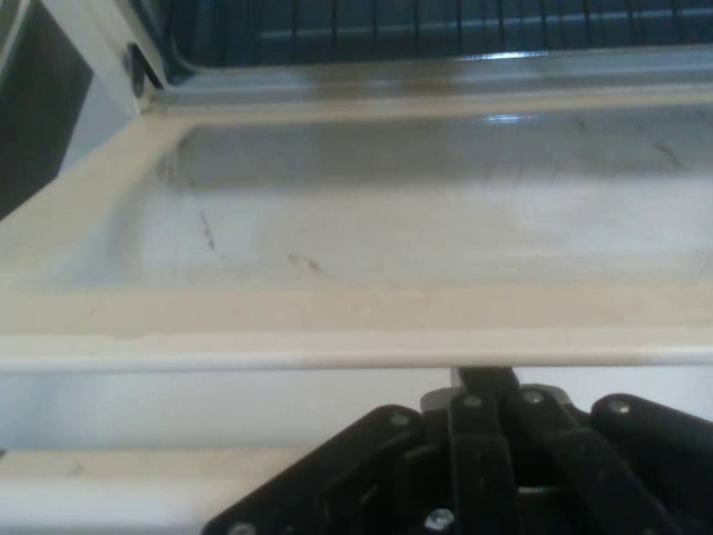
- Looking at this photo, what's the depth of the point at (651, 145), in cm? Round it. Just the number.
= 39
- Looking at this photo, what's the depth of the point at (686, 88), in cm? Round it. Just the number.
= 39
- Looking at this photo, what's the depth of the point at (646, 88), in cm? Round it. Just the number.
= 39
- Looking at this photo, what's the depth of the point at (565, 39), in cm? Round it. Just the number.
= 41
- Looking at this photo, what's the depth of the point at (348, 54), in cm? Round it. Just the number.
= 42
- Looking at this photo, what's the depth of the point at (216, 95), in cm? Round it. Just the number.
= 40
